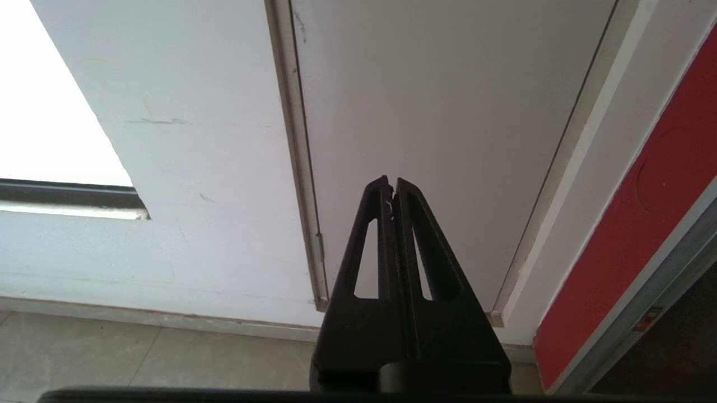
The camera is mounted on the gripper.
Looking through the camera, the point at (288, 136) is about 73.7 cm away.
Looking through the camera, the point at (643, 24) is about 53.6 cm away.
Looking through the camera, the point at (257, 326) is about 121.2 cm away.
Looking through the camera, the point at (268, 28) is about 59.9 cm away.
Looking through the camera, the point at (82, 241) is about 103.9 cm away.
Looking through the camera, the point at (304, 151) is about 78.9 cm away.
